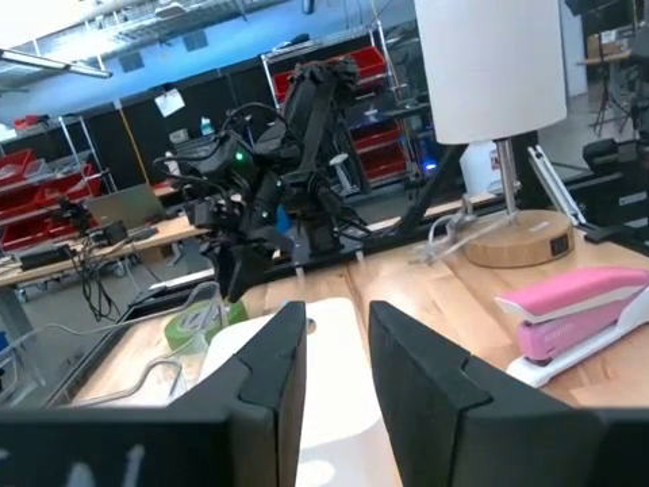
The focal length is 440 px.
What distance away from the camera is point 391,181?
5394 mm

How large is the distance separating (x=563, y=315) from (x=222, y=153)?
0.450 meters

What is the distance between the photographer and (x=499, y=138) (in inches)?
21.70

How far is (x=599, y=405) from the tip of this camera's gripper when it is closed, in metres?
0.312

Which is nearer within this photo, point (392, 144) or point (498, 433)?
point (498, 433)

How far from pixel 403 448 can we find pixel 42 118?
5.687 metres

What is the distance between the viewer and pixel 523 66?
52.6 centimetres

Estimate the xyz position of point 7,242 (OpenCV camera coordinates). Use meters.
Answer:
(-3.537, -0.009, 4.647)

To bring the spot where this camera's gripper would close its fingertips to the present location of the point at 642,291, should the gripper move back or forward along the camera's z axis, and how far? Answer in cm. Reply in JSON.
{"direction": "forward", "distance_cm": 29.9}

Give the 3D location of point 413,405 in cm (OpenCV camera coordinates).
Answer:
(1.5, 2.8, 7.7)

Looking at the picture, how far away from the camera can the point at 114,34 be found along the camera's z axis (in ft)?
14.871

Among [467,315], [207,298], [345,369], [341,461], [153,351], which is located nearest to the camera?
[341,461]

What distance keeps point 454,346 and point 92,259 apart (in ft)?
7.884

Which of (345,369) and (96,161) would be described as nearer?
(345,369)

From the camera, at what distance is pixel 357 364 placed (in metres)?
0.331

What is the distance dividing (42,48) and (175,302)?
5001 mm

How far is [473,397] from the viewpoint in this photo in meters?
0.062

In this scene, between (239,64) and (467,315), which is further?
(239,64)

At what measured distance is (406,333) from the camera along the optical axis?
86mm

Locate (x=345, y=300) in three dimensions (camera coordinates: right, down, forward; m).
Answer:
(0.020, 0.056, 0.430)

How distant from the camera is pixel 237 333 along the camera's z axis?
0.440 meters

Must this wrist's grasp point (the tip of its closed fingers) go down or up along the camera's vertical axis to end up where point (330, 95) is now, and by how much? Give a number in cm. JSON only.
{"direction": "up", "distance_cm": 28.2}

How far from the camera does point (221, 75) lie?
492.0cm

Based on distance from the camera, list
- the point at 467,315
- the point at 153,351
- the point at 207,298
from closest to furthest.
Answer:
the point at 467,315 → the point at 153,351 → the point at 207,298

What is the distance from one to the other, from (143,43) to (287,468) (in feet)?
17.802

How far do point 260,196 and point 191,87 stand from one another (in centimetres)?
478.3

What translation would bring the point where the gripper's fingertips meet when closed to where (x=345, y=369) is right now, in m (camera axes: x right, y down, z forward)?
(0.011, 0.074, 0.215)
